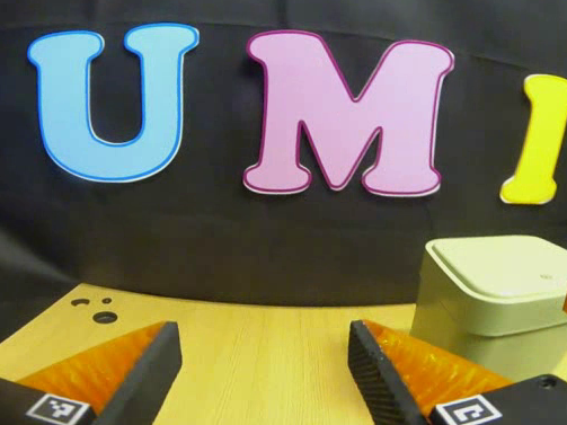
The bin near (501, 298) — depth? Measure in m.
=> About 0.28 meters.
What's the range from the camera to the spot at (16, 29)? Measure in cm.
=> 49 centimeters.
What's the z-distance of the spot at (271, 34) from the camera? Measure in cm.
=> It's roughly 54 centimeters from the lens.
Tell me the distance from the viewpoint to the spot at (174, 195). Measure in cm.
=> Somewhere near 65 centimeters.
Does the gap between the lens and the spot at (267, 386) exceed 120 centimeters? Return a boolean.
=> False
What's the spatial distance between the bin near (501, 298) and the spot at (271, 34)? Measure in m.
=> Somewhere around 0.55 meters.
